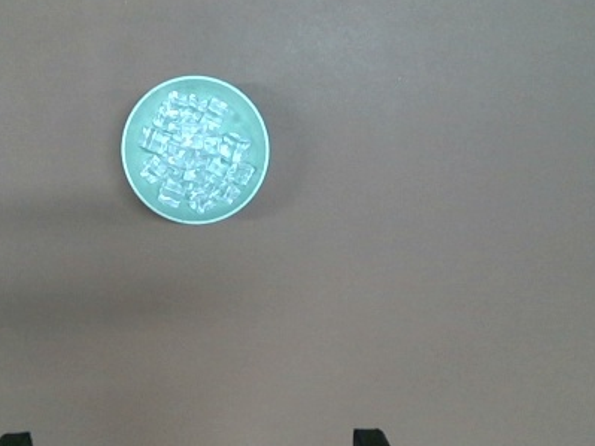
How long would a straight line from the spot at (64, 430) to the spot at (43, 290) be, in metres? Around 0.164 metres
how far away is the spot at (43, 290) from the camera in this shot
(Unit: metres) Around 0.578 metres
depth from camera for the spot at (64, 430)
(Unit: metres) Around 0.611 metres
Estimate depth: the spot at (199, 29). (Unit: metres) Around 0.547 metres
Check whether the distance from the camera to the spot at (218, 46) exceeds 1 metre. No
Give the depth of the spot at (331, 421) relative to the camera. (Unit: metres) Around 0.643 metres
How far from the camera would you say the spot at (330, 45) is, in metres? Around 0.564 metres
